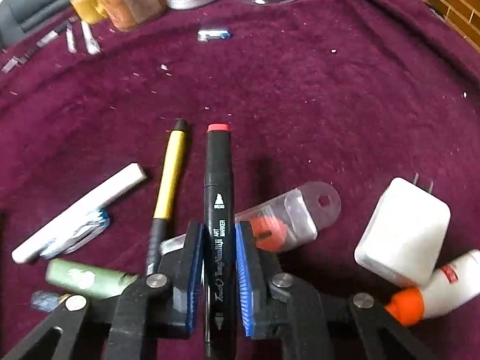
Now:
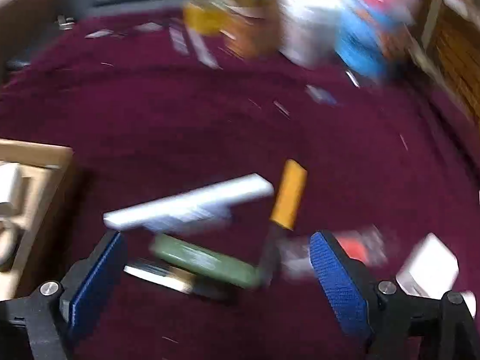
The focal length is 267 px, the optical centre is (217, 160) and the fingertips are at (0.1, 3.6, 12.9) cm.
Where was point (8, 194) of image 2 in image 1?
out of view
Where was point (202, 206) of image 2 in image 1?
[82, 217]
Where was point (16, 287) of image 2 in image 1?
out of view
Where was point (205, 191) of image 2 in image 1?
[84, 199]
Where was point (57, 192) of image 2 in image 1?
out of view
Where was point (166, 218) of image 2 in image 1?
[54, 241]
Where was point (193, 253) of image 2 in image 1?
[73, 273]
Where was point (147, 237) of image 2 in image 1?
[44, 265]
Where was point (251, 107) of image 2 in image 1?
[131, 80]
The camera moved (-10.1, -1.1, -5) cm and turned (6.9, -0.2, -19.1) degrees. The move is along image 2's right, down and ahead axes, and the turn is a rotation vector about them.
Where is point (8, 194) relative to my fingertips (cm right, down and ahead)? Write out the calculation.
Match in image 1: out of view, so can't triangulate
Estimated depth ≈ 20.8 cm
Right of the camera ≈ -21.3 cm
Down from the camera ≈ 3.4 cm
From the fingertips = (right, down, depth) - fingertips = (-21.3, 3.4, 20.8) - (0.1, 3.6, 12.9) = (-21.4, -0.2, 7.9) cm
Between the fingers? no
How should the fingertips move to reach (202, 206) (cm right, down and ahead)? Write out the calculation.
Match in image 1: (82, 217)
Lens distortion: too large to triangulate
Estimated depth ≈ 22.0 cm
Right of the camera = (x - centre x) × depth / focal length = (202 - 217) × 22.0 / 267 = -1.2 cm
Down from the camera = (y - centre y) × depth / focal length = (206 - 160) × 22.0 / 267 = 3.8 cm
From the fingertips = (right, down, depth) - fingertips = (-1.2, 3.8, 22.0) - (0.1, 3.6, 12.9) = (-1.3, 0.2, 9.1) cm
Between the fingers? no
